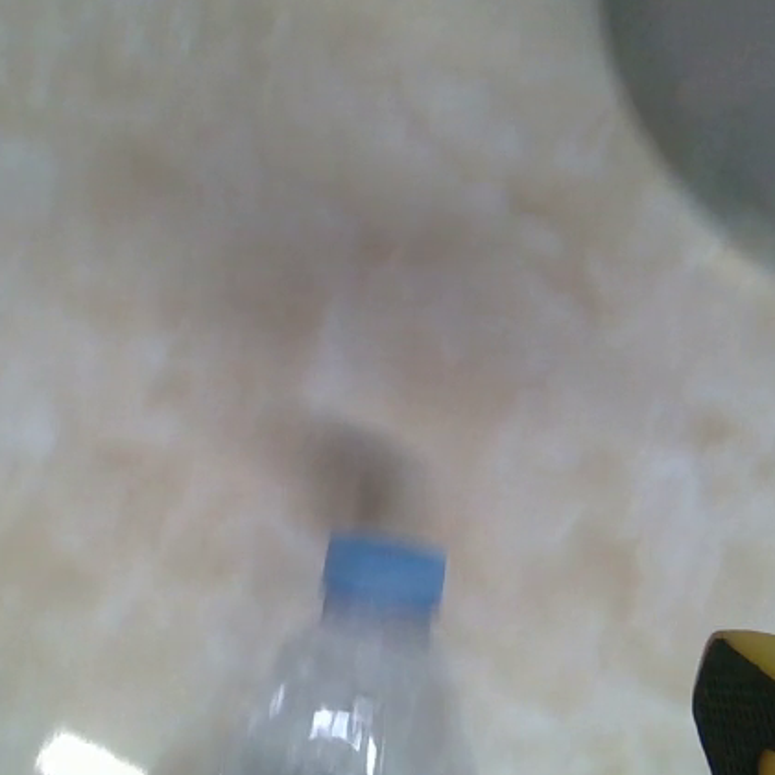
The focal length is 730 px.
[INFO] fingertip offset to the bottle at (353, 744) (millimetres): 5 to the right, 117 down and 79 forward
